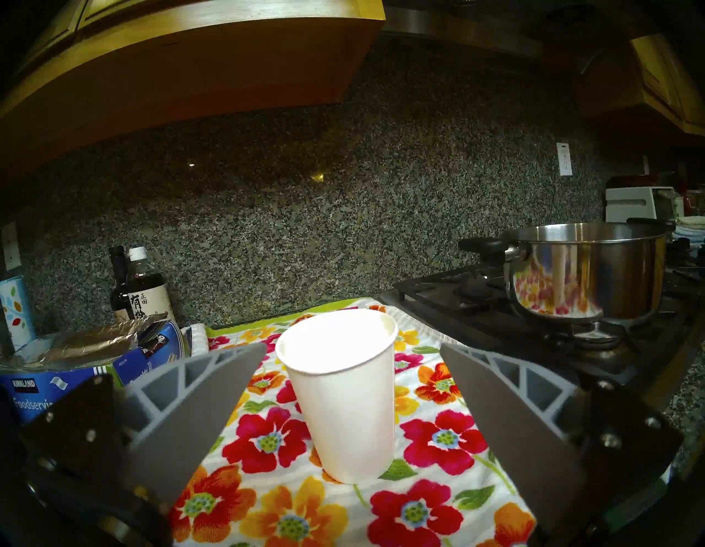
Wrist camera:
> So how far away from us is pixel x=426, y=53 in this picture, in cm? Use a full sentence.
Pixel x=426, y=53 appears at a camera distance of 60.9 cm.
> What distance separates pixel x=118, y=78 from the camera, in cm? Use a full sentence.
Along the camera's viewing axis, pixel x=118, y=78 is 29.6 cm out.
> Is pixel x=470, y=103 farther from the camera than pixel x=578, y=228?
yes
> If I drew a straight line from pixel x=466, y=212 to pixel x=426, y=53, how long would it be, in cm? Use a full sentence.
Measured in 3D, the distance from pixel x=466, y=212 to pixel x=426, y=53 is 43.1 cm.
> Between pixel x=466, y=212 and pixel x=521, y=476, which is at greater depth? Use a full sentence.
In terms of distance to the camera, between pixel x=466, y=212 and pixel x=521, y=476 the larger belongs to pixel x=466, y=212.
